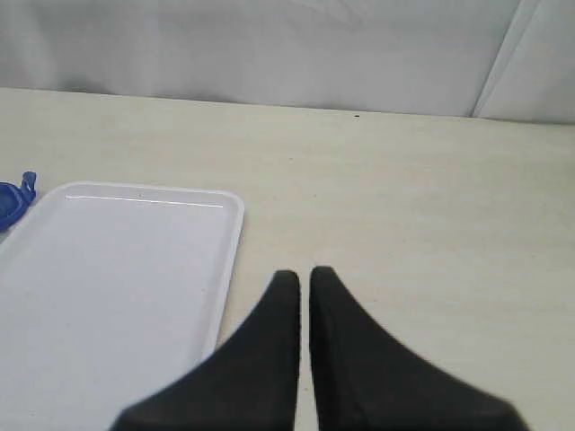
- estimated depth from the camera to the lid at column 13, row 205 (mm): 423
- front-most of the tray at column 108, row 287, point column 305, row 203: tray at column 108, row 287
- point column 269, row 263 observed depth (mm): 395
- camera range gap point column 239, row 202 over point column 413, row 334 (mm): 108
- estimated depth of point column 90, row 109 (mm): 635
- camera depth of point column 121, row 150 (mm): 544
